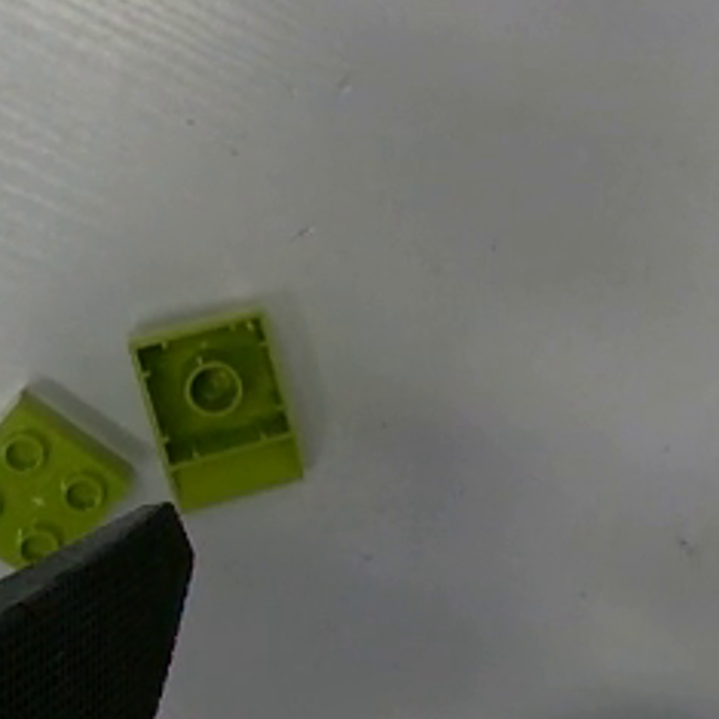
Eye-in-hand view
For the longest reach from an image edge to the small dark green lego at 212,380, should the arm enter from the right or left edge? right
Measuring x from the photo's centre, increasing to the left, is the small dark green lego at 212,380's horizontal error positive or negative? positive
